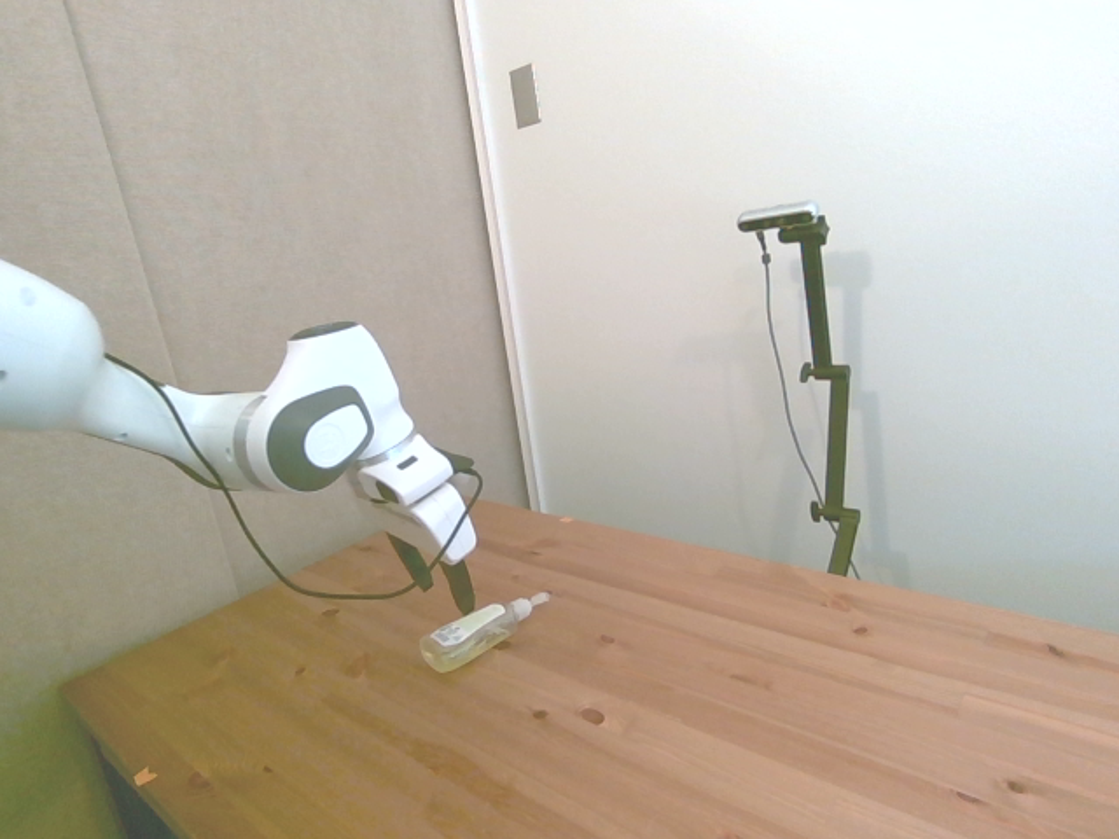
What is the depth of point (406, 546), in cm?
82.5
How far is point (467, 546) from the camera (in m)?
0.710
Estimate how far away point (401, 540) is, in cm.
81.9
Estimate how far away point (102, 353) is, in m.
0.485
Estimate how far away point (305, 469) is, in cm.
60.8
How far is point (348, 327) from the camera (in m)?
0.670
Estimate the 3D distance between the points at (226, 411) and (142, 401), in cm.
6.9
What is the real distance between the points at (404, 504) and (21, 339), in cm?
33.4
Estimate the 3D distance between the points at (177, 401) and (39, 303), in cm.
20.3
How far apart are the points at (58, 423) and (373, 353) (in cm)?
27.2
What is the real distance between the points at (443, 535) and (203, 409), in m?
0.257
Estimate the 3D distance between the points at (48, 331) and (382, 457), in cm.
31.1
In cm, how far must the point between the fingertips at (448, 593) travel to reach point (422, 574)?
4.4
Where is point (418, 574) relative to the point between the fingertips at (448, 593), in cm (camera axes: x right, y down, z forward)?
-3.9, -1.9, 1.6
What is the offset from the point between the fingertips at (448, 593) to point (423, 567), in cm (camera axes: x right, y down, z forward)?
-3.3, -2.7, 2.0
